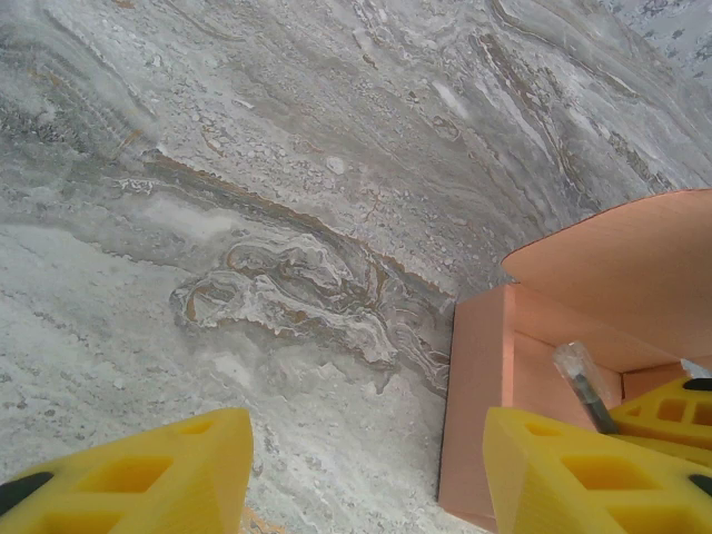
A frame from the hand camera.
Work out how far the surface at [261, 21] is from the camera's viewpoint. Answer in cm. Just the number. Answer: 23.3
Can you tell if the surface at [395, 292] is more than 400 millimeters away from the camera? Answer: no
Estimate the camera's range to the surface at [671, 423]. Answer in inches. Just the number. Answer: 6.9
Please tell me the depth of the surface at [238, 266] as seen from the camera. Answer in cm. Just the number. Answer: 18.7
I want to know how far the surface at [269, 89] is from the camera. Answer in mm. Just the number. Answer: 222
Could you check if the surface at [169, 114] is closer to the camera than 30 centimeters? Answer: yes
